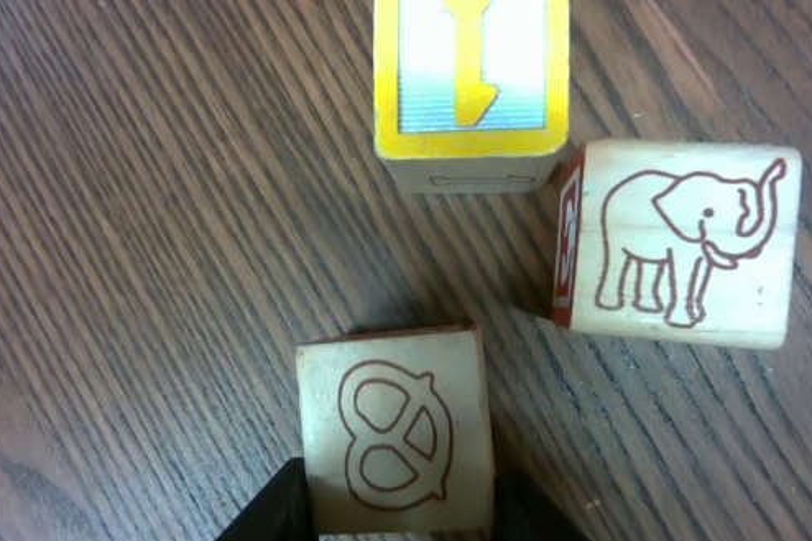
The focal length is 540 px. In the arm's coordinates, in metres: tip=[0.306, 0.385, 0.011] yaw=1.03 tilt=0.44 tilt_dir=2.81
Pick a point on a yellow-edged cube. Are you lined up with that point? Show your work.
Yellow-edged cube: pixel (472, 74)
Spot straight below the gripper: (418, 489)
Offset right in the image ≈ 0.010 m
Offset up in the image ≈ 0.069 m
Image right, in the arm's axes = (cos(yaw), sin(yaw)) = (cos(1.03), sin(1.03)) = (0.515, 0.857)
Image up, in the arm's axes = (-sin(yaw), cos(yaw)) = (-0.857, 0.515)
Move = offset right * image right + offset up * image up = 0.010 * (0.515, 0.857) + 0.069 * (-0.857, 0.515) = (-0.054, 0.044) m
New position = tip + move = (0.306, 0.385) + (-0.054, 0.044) = (0.252, 0.429) m
Distance to move = sqrt((-0.054)^2 + 0.044^2) = 0.070 m
Lined up (within 0.02 m)? 0.070 >= 0.02, so no
